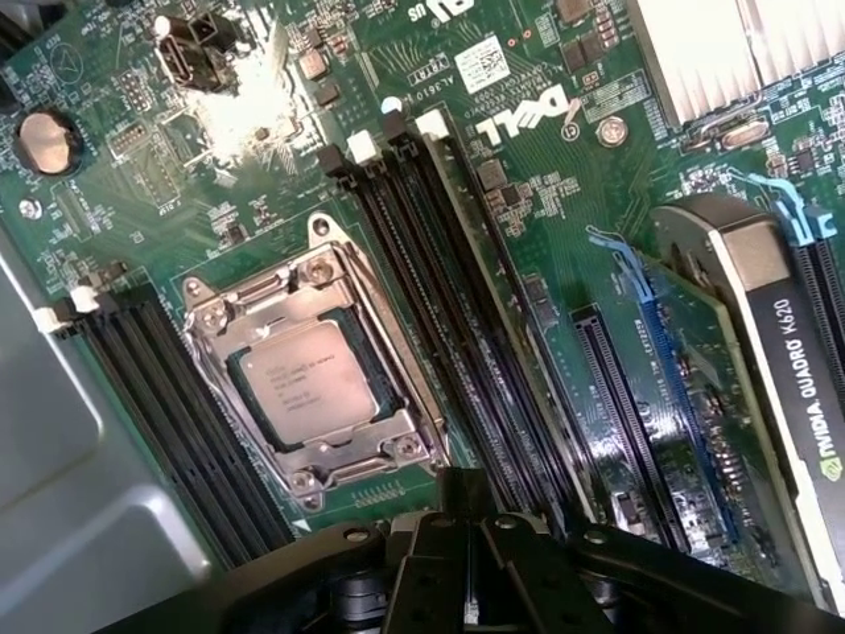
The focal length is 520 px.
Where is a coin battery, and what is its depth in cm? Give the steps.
Position in the image: (42, 144)
Edge pixels: (49, 107), (49, 175)
Apparent span = 175 - 107 = 68 px
True span ≈ 2.3 cm
Depth = focal length · true span / apparent span = 520 · 2.3 / 68 = 17.6 cm
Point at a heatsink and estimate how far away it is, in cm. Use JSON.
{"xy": [740, 60], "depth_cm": 12.8}
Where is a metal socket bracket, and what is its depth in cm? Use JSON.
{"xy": [219, 311], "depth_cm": 18.4}
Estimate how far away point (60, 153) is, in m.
0.18
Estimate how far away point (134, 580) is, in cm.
20.0
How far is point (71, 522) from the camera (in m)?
0.18
